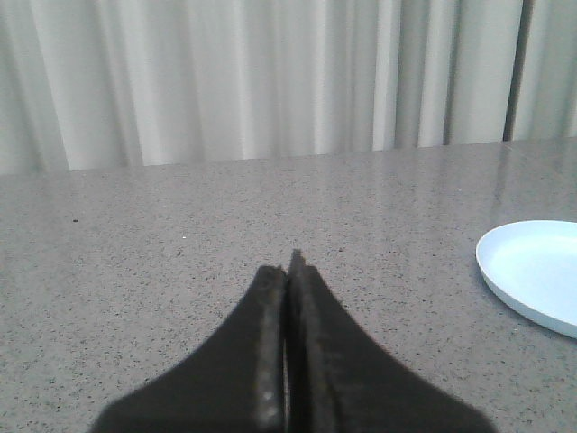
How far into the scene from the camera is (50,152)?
77.4cm

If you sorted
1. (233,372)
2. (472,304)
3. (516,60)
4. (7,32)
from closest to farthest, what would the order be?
(233,372) < (472,304) < (7,32) < (516,60)

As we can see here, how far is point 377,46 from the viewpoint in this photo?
0.742m

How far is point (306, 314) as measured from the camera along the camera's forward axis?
92mm

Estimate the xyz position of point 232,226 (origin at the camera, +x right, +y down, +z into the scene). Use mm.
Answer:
(-71, 38, 552)

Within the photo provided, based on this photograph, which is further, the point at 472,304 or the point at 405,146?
the point at 405,146

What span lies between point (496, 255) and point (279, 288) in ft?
1.334

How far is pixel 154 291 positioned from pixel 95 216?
0.219 meters

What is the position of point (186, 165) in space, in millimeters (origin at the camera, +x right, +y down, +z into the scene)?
(-180, -54, 773)

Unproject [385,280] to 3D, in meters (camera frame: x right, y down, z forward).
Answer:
(0.094, 0.082, 0.433)

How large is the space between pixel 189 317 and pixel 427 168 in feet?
1.527

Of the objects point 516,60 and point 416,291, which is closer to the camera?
point 416,291

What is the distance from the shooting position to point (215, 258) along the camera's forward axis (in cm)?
48.4

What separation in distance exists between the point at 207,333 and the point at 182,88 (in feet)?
1.602

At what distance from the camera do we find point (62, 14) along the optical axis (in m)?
0.676

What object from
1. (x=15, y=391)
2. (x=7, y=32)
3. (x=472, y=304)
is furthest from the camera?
(x=7, y=32)

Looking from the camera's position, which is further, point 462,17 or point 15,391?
point 462,17

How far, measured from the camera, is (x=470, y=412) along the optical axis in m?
0.060

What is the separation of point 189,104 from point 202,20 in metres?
0.137

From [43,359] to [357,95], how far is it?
0.612 metres

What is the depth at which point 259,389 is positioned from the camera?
0.210 ft

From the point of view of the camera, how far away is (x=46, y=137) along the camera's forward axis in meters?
0.763

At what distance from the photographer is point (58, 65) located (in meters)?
0.699
